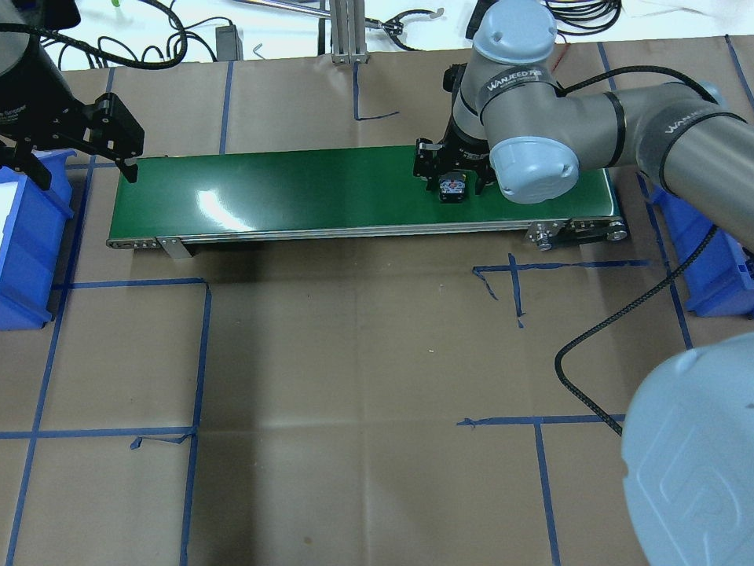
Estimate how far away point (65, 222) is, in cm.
94.6
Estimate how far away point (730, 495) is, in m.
0.210
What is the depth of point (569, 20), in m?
1.176
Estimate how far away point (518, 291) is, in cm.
86.1
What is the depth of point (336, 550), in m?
0.720
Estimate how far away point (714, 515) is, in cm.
21.8
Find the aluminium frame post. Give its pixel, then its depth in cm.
(347, 17), 97.5 cm
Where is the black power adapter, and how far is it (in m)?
(228, 42), 1.212 m
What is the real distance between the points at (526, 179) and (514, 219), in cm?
32.9
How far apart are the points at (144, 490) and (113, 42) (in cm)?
96.2
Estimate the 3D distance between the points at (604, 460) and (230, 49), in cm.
106.6
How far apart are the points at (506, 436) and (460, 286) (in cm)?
23.6
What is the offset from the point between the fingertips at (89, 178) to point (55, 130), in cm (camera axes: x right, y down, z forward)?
1.2, -2.5, -9.0
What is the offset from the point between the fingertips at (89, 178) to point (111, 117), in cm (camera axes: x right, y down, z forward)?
6.3, -3.4, -9.6
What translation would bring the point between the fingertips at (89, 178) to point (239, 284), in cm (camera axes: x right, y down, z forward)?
9.4, 11.2, 31.7
